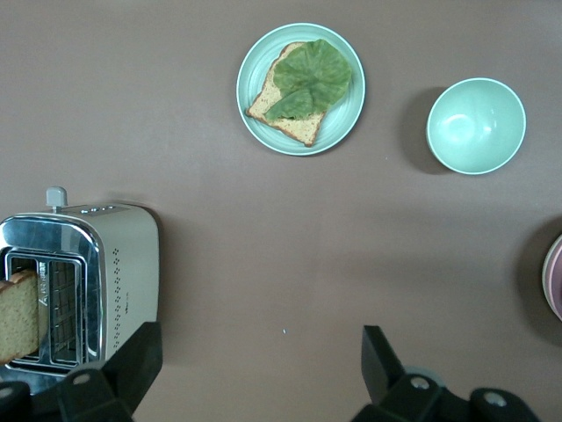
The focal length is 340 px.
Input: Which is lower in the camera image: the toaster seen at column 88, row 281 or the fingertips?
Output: The fingertips are lower in the camera image.
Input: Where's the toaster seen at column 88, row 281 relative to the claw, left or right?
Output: Left, judging by the image.
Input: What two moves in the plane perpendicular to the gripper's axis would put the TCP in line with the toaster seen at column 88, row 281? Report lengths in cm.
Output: It's 23.7 centimetres left and 4.5 centimetres down.
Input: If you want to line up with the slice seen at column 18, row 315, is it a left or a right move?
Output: Confirmed: left.
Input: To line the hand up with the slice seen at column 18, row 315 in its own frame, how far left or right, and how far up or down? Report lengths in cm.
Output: Shift 32.6 centimetres left and 8.8 centimetres down.
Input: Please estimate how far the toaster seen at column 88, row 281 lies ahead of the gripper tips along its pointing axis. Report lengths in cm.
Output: 25.8 centimetres ahead.
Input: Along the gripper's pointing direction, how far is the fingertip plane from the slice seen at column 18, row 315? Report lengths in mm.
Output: 256 millimetres forward.
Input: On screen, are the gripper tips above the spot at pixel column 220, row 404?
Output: Yes.
